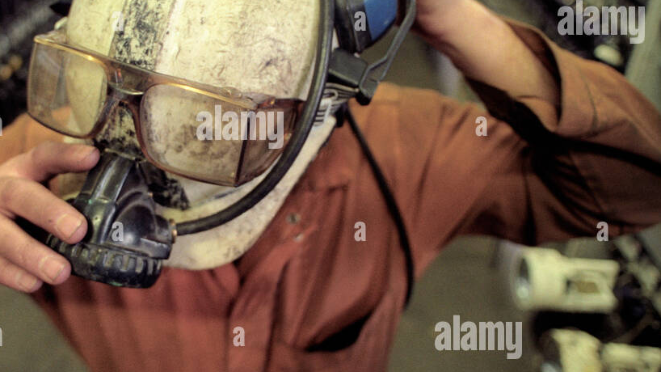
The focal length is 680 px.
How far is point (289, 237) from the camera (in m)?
0.50
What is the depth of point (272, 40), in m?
0.40
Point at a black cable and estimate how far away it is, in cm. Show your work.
Pixel: (388, 205)
Endpoints: (346, 103), (414, 293)
Span in pixels = √((414 - 346)² + (293 - 103)²) = 202 px
Actual span ≈ 15.6 cm
Depth = focal length · actual span / span in pixels = 680 · 15.6 / 202 = 52.5 cm
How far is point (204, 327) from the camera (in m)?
0.51
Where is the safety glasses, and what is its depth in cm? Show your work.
Pixel: (160, 114)
Endpoints: (30, 74), (282, 150)
Span in pixels = √((282 - 30)² + (150 - 74)²) = 263 px
Actual span ≈ 15.8 cm
Depth = focal length · actual span / span in pixels = 680 · 15.8 / 263 = 40.9 cm
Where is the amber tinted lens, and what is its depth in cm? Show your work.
Pixel: (209, 135)
Endpoints: (141, 120), (280, 151)
Span in pixels = √((280 - 141)² + (151 - 120)²) = 142 px
Actual span ≈ 8.5 cm
Depth = focal length · actual span / span in pixels = 680 · 8.5 / 142 = 40.7 cm
